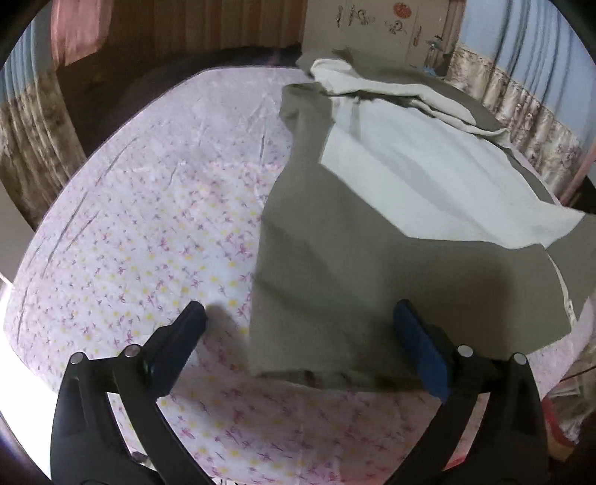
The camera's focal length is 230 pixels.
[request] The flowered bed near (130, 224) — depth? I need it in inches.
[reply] 5.5 in.
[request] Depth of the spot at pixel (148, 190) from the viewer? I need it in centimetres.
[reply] 16.3 cm.
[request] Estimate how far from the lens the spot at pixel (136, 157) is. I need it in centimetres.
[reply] 19.4 cm.
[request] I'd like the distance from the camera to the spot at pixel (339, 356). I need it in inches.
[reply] 3.8 in.
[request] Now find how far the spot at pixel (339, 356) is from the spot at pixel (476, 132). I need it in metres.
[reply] 0.505 m.
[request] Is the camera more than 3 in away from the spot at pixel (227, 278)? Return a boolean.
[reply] True
